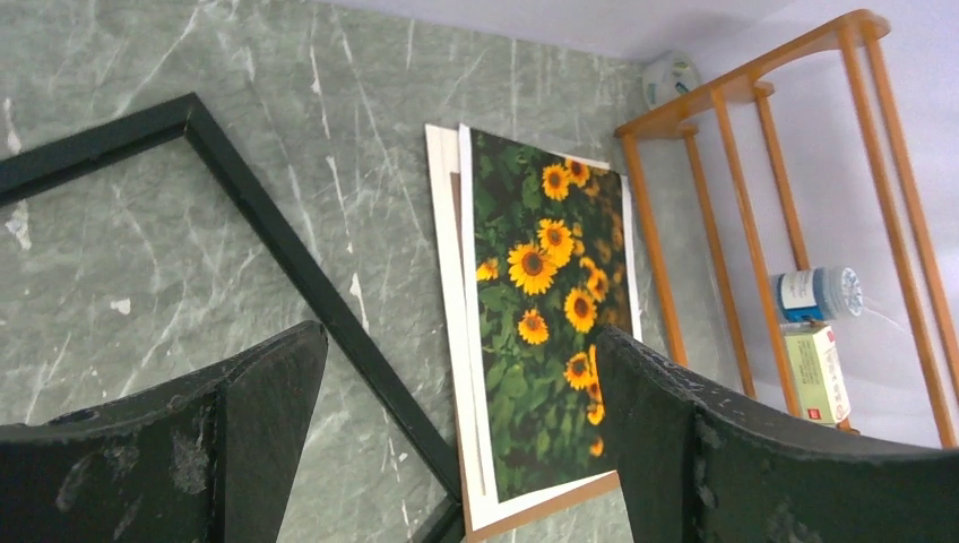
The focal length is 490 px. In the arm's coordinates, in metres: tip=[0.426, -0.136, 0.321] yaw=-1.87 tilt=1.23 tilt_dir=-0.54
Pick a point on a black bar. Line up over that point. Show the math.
Black bar: pixel (208, 138)
Where the gripper would land: (253, 375)
Offset right in the image: about -0.062 m
Offset up in the image: about 0.180 m
Image right, in the arm's axes = (cos(yaw), sin(yaw)) = (cos(-1.87), sin(-1.87)) = (-0.295, -0.956)
Image up, in the arm's axes = (-sin(yaw), cos(yaw)) = (0.956, -0.295)
Move = offset right * image right + offset up * image up = -0.062 * (-0.295, -0.956) + 0.180 * (0.956, -0.295) = (0.190, 0.006) m
New position = tip + move = (0.426, -0.136) + (0.190, 0.006) = (0.616, -0.130) m
Distance to move = sqrt(0.190^2 + 0.006^2) = 0.190 m
Lined up already (within 0.02 m)? 0.190 >= 0.02, so no
